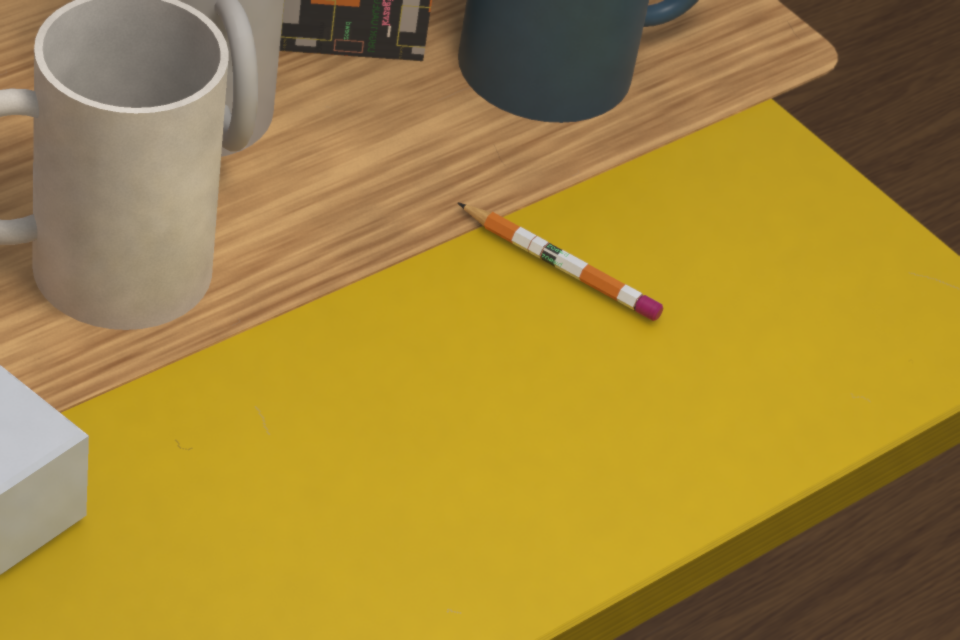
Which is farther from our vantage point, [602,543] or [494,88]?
[494,88]

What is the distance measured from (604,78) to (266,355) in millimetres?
217

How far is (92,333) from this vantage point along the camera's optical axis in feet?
3.327

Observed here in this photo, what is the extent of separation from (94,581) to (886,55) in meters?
1.637

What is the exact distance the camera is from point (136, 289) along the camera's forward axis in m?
1.003

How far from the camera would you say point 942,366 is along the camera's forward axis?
3.493 feet

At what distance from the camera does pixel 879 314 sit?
1.082m

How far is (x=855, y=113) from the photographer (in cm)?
237.1

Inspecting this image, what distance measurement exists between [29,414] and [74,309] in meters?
0.106

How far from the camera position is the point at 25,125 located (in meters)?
1.096

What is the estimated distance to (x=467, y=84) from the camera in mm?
1154

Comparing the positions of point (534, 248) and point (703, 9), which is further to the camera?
point (703, 9)

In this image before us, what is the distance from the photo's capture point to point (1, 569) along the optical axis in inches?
36.18

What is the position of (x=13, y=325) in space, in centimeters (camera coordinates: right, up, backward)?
(-18.3, -0.2, -101.2)

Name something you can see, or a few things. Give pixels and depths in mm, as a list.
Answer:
- pencil (567, 262): 1068 mm

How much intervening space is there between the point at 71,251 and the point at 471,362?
165 millimetres

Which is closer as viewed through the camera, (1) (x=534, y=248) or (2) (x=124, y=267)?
(2) (x=124, y=267)

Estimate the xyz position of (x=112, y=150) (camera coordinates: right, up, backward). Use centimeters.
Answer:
(-13.6, 6.3, -95.2)
